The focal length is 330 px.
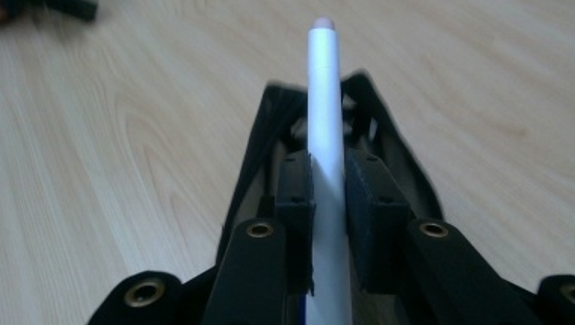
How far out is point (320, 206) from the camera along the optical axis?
0.096m

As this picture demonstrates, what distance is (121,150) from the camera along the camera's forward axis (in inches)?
10.13

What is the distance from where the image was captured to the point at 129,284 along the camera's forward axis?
0.202ft

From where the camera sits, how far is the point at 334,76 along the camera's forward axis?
0.415 feet

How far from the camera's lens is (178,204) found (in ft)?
0.750

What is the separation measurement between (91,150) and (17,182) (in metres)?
0.058

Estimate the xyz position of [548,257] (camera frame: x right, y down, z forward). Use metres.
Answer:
(0.152, 0.055, 0.185)

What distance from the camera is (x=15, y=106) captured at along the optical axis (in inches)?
11.57

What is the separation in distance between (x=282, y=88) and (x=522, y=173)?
0.550ft

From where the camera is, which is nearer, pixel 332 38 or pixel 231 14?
pixel 332 38

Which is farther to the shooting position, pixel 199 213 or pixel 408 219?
pixel 199 213

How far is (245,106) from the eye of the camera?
0.869ft

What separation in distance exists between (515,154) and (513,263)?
76 millimetres

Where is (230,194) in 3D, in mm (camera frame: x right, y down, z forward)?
(-40, 22, 228)

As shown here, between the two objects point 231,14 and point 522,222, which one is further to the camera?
point 231,14

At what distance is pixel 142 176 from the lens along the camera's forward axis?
24.3cm

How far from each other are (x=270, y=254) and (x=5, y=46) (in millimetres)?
416

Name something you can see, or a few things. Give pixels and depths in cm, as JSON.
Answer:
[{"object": "case", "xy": [267, 135], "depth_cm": 16.4}, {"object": "white pen", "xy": [325, 112], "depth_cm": 11.5}]
